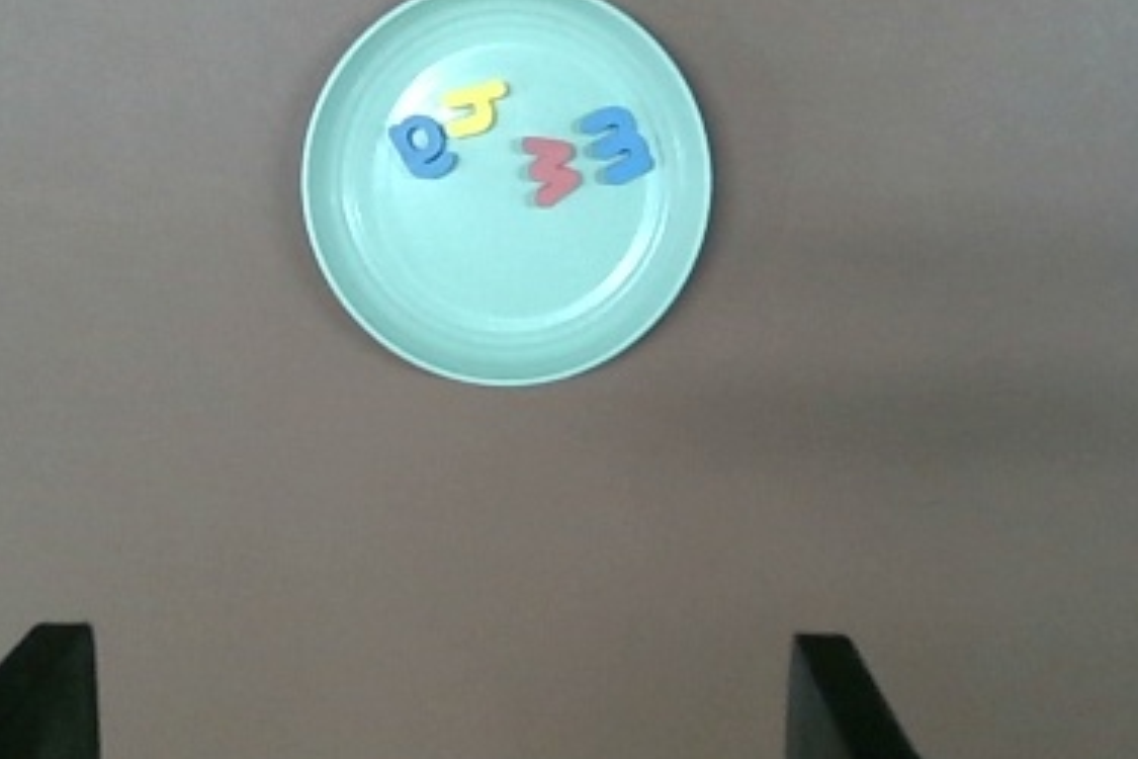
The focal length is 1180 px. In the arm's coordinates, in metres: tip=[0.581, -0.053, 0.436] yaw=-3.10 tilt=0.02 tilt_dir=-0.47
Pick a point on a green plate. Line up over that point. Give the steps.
Green plate: pixel (499, 271)
Going straight down, the gripper lands at: (517, 304)
Offset right in the picture ≈ -0.009 m
Offset up in the picture ≈ 0.017 m
Picture right, in the arm's axes = (cos(yaw), sin(yaw)) = (cos(-3.10), sin(-3.10)) = (-0.999, -0.042)
Picture up, in the arm's axes = (-sin(yaw), cos(yaw)) = (0.042, -0.999)
Move = offset right × picture right + offset up × picture up = -0.009 × (-0.999, -0.042) + 0.017 × (0.042, -0.999) = (0.010, -0.017) m
Target = tip + move = (0.581, -0.053) + (0.010, -0.017) = (0.591, -0.070) m
Distance to move = √(0.010² + (-0.017)²) = 0.01972 m
Lined up before the move (within 0.02 m)? 0.01972 < 0.02, so yes
